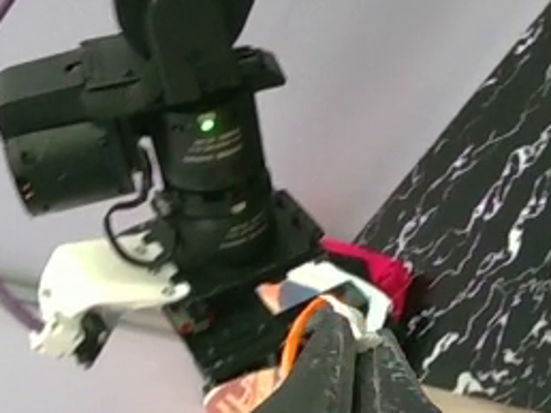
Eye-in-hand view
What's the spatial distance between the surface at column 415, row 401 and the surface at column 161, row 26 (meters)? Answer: approximately 0.28 m
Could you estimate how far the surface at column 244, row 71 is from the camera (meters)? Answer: approximately 0.40 m
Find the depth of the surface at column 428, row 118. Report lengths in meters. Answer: approximately 0.89 m
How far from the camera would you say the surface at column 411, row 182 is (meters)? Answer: approximately 0.89 m
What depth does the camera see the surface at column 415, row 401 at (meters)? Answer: approximately 0.10 m
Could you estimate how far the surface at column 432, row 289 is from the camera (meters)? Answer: approximately 0.80 m
